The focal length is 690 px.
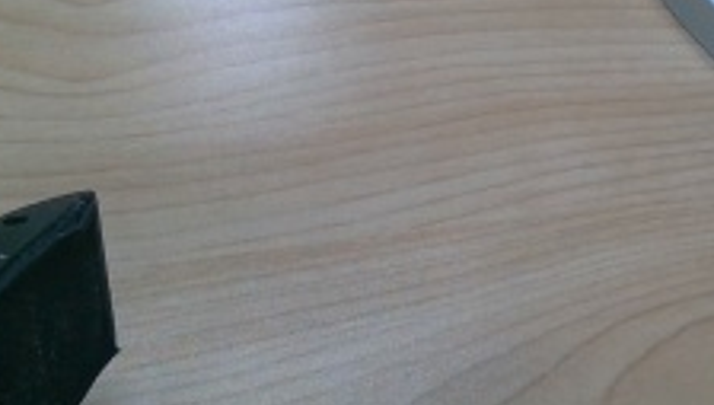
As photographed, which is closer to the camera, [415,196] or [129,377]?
[129,377]

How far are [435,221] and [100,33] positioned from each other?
85 mm

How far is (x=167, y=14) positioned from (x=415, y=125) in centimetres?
6.5

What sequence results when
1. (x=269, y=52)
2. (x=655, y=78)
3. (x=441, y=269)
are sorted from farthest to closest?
1. (x=655, y=78)
2. (x=269, y=52)
3. (x=441, y=269)

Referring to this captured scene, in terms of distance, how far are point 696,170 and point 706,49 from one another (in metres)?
0.060

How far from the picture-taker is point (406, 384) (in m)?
0.122

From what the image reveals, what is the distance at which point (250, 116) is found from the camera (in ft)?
0.498

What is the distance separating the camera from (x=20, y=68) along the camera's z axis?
14.4 centimetres

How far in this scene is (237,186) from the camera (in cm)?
13.9

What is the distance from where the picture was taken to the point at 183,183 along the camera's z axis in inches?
5.37

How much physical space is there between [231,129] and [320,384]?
5.9 cm

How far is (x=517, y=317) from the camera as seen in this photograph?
13.6cm

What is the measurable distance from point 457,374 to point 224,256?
4.8cm

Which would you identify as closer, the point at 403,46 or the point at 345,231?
the point at 345,231

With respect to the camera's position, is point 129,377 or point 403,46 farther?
point 403,46

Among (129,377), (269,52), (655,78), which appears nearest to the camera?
(129,377)

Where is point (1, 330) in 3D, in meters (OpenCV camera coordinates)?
(-0.033, 0.012, 0.065)

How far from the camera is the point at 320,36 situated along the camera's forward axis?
0.571 ft

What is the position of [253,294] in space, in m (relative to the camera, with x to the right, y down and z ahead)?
(-0.019, 0.017, 0.125)

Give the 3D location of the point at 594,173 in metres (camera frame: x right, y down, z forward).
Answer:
(0.058, -0.007, 0.168)

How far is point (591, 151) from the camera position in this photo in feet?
0.568

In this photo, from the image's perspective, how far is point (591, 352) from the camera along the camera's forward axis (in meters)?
0.136

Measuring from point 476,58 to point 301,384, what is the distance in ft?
0.344
